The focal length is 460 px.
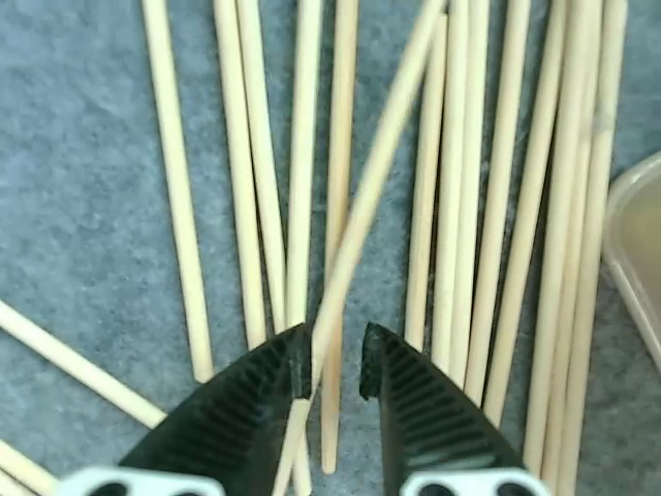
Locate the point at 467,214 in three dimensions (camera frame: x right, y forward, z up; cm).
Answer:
(3.6, 13.5, 1.0)

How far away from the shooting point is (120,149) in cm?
13.0

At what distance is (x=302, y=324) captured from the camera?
4.68 inches

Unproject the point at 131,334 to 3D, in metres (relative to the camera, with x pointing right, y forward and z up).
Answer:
(-0.063, 0.139, -0.025)

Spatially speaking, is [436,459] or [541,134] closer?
[436,459]

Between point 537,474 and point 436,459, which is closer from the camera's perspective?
point 436,459

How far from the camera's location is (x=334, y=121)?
126mm

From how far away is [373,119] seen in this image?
0.13m

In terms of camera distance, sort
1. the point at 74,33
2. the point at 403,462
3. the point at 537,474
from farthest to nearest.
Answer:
the point at 537,474, the point at 74,33, the point at 403,462

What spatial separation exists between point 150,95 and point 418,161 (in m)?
0.08

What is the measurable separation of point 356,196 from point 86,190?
0.08 metres

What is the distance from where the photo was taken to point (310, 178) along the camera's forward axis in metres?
0.13

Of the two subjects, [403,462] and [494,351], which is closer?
[403,462]

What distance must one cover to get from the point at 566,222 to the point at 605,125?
0.095 feet

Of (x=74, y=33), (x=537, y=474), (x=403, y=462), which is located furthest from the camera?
(x=537, y=474)

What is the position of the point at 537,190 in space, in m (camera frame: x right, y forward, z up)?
(0.056, 0.134, 0.017)

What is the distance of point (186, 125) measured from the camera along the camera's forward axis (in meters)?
0.13

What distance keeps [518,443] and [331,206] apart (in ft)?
0.32

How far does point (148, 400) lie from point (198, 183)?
6.8 cm

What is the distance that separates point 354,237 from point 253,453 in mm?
67

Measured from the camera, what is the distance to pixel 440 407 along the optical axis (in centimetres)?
9.3

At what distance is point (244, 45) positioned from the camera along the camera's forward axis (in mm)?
124

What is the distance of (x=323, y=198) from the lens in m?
0.14
